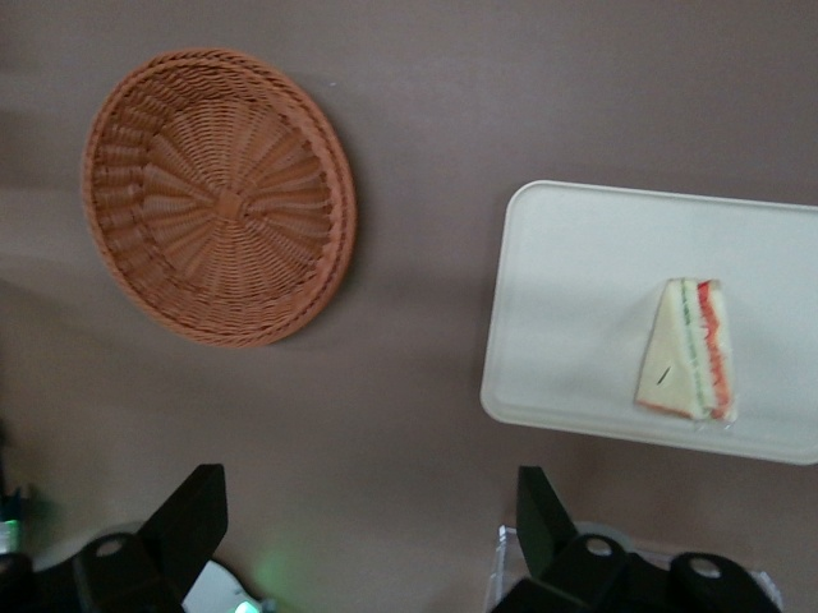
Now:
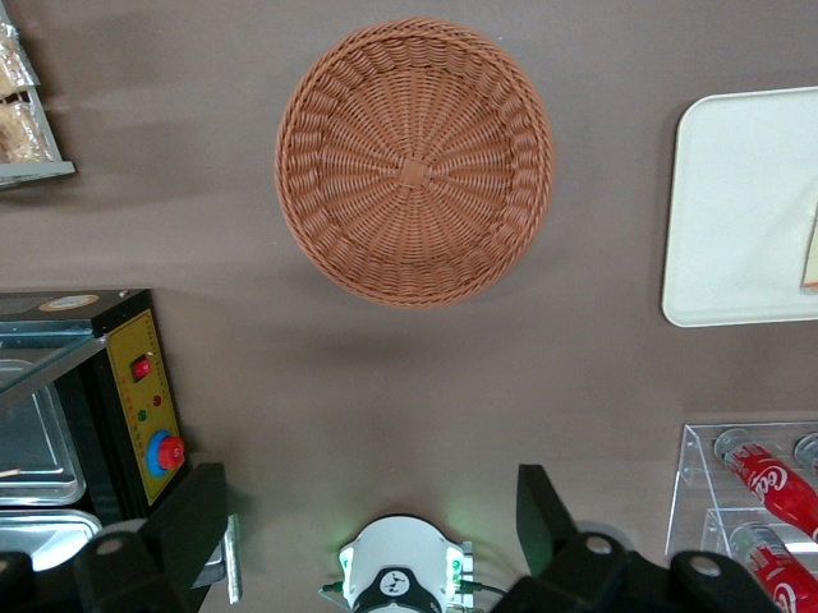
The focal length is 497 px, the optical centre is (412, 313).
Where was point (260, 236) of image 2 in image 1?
[86, 241]
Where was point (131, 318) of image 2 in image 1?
out of view
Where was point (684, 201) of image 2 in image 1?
[512, 286]
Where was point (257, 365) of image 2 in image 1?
[74, 370]
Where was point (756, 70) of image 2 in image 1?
[594, 163]
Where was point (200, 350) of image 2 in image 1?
[20, 343]
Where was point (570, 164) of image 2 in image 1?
[396, 225]
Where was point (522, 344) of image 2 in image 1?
[336, 403]
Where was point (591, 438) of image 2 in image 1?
[402, 518]
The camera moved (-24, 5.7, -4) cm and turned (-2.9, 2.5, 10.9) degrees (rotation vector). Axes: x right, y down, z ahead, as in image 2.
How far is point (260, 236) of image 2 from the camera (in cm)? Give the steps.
Same point in image 1: (86, 241)
Lens distortion: small
With the camera's turn undone = (86, 241) rotated by (2.9, -2.5, -10.9) degrees = (42, 280)
Shift in x = 42 − 260 = -218 px
Pixels from centre = 42 − 412 = -370 px
Depth = (focal length × move right − pixels from centre × move ahead) / shift = (497 × (-24) − (-370) × (-4)) / (-218) = (-11928 − 1480) / (-218) = -13408 / (-218) = 61.5 cm
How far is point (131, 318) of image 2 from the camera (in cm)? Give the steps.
Same point in image 1: out of view, so can't triangulate
Depth ≈ 59.2 cm
